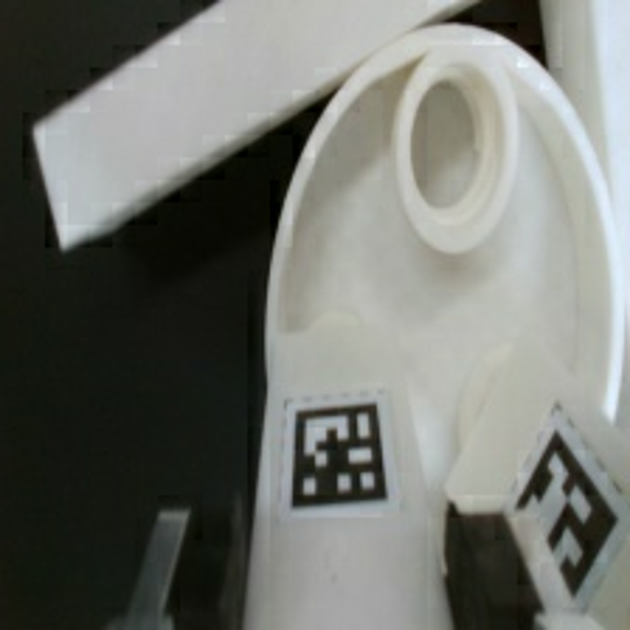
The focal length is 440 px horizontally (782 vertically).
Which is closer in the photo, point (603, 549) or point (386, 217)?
point (603, 549)

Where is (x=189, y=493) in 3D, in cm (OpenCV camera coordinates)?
(-5.0, 4.0, 17.3)

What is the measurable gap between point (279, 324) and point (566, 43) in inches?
3.85

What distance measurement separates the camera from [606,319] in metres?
0.13

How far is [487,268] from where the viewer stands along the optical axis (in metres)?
0.15

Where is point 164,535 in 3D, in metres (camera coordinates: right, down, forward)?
(-0.028, 0.023, 0.080)

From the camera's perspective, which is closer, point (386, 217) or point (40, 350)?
point (386, 217)

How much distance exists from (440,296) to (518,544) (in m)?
0.08

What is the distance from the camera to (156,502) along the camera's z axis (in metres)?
0.17

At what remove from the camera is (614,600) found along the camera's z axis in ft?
0.29

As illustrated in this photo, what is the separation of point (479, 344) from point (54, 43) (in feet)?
0.52

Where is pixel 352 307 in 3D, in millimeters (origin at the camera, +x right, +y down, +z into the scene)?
(12, 0, 155)

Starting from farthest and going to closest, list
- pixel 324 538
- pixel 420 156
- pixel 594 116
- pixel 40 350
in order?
1. pixel 40 350
2. pixel 420 156
3. pixel 594 116
4. pixel 324 538

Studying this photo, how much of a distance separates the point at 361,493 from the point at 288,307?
2.47 inches

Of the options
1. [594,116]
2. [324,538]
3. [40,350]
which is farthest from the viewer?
[40,350]

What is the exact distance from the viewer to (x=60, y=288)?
0.17 metres

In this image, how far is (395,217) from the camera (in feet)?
0.49

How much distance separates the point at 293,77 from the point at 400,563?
0.08m

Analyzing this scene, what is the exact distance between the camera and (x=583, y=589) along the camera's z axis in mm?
94

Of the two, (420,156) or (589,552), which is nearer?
(589,552)

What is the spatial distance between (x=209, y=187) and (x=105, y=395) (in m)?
0.06

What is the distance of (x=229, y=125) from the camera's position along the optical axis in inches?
4.98

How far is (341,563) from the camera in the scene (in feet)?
0.26
